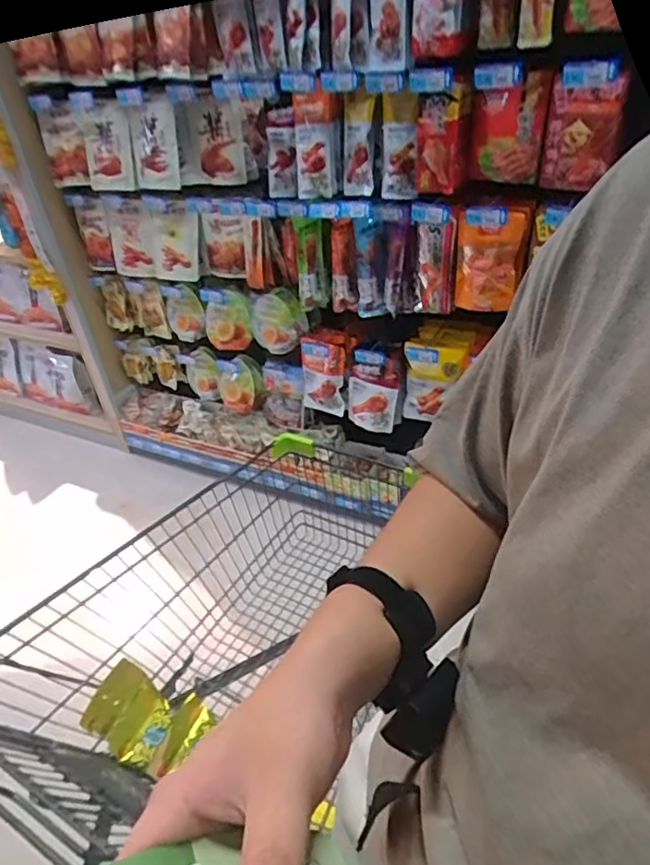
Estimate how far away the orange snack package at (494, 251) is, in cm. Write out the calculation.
Opposite edges: (492, 203), (492, 313)
True size ≈ 28.3 cm
Apparent size = 313 - 203 = 110 px
Focal length ≈ 560 px
Distance = focal length · true size / apparent size = 560 · 28.3 / 110 = 144.1 cm
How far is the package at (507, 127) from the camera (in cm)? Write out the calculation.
Opposite edges: (529, 70), (512, 184)
True size ≈ 26.8 cm
Apparent size = √((529 - 512)² + (184 - 70)²) = 115 px
Distance = focal length · true size / apparent size = 560 · 26.8 / 115 = 130.5 cm
